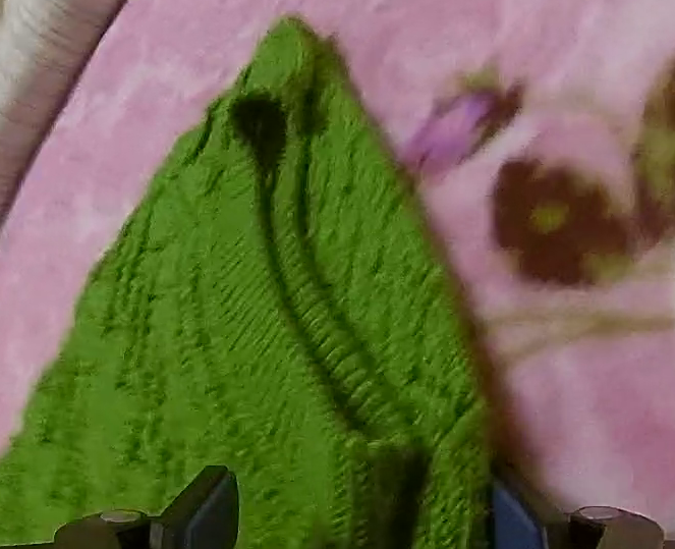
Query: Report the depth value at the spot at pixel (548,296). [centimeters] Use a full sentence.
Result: The spot at pixel (548,296) lies at roughly 16.5 centimeters from the camera.
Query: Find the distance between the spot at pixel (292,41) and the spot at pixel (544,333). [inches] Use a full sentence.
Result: As the crow flies, the spot at pixel (292,41) to the spot at pixel (544,333) is 7.2 inches.
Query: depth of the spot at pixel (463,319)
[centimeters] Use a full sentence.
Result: The estimated depth of the spot at pixel (463,319) from the camera is 18.5 centimeters.
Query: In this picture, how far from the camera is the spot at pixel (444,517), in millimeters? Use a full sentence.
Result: The camera sees the spot at pixel (444,517) at a depth of 142 millimeters.
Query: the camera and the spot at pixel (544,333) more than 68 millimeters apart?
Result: Yes.
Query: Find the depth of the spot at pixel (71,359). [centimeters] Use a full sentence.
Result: The spot at pixel (71,359) has a depth from the camera of 33.5 centimeters.
